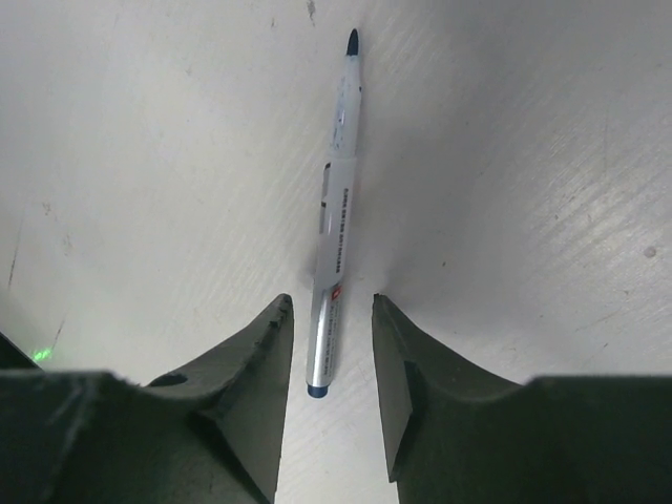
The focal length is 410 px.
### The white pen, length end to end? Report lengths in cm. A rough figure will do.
13 cm

